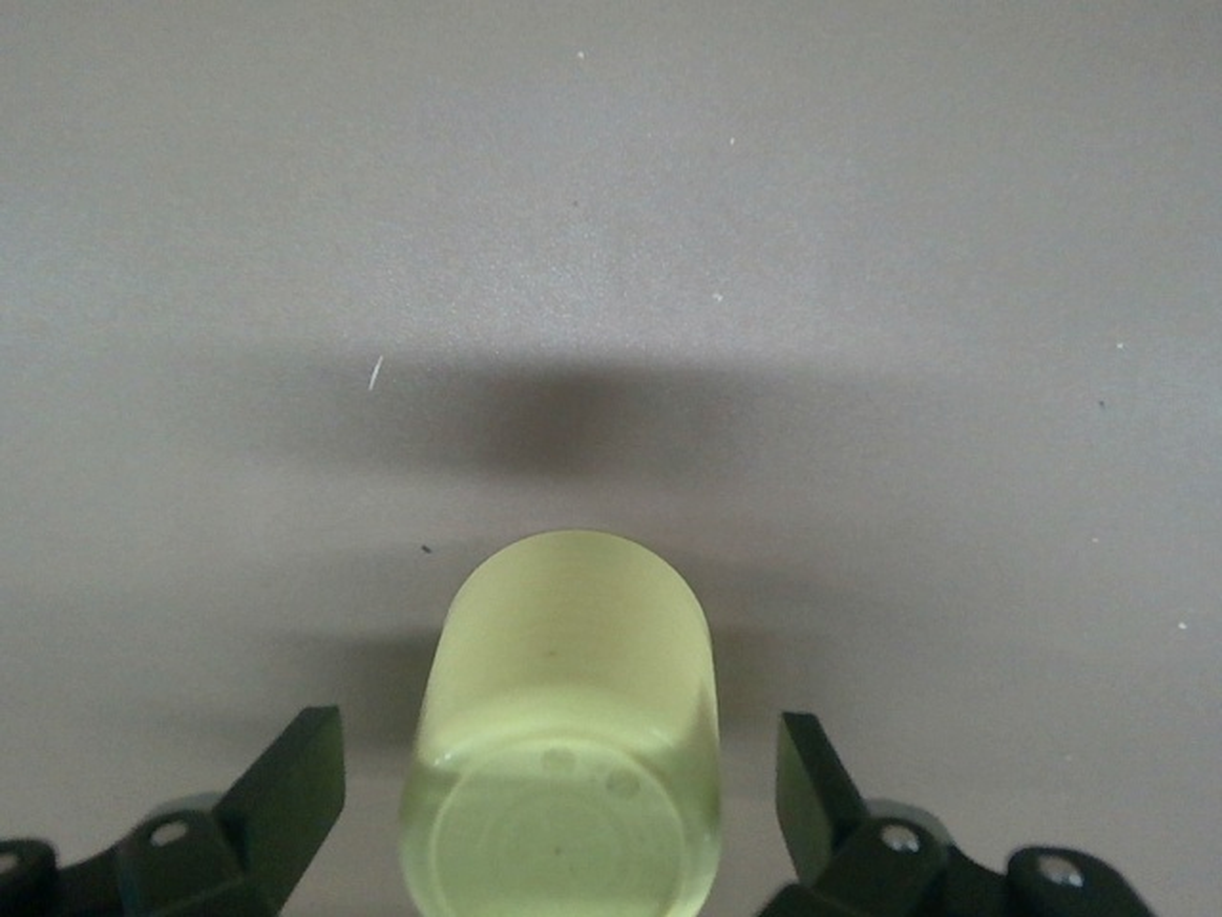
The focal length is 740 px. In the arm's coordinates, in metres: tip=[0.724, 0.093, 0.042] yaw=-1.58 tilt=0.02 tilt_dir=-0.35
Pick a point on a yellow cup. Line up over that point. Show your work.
Yellow cup: pixel (562, 763)
Where the gripper would land: (567, 730)
Error right in the image ≈ 0.002 m
Error up in the image ≈ 0.014 m (measured parallel to the ground, though from here the point appears below the landing spot)
Image right, in the arm's axes = (cos(yaw), sin(yaw)) = (cos(-1.58), sin(-1.58)) = (-0.009, -1.000)
Image up, in the arm's axes = (-sin(yaw), cos(yaw)) = (1.000, -0.009)
Move = error right × image right + error up × image up = 0.002 × (-0.009, -1.000) + 0.014 × (1.000, -0.009) = (0.014, -0.002) m
New position = tip + move = (0.724, 0.093) + (0.014, -0.002) = (0.738, 0.091) m
Length of the move = √(0.014² + (-0.002)²) = 0.014 m
Lined up to begin with (within 0.02 m)? 0.014 < 0.02, so yes
